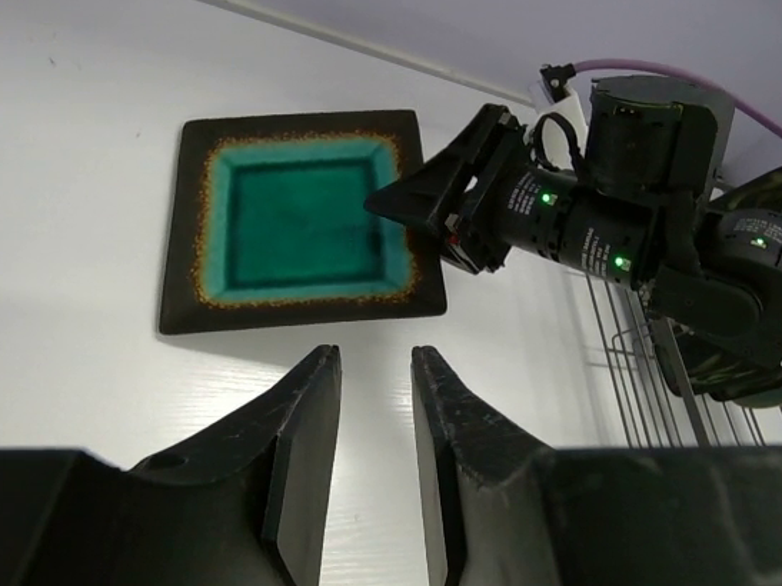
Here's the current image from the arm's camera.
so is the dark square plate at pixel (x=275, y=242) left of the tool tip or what Yes
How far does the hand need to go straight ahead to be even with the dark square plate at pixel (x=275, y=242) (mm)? 213 mm
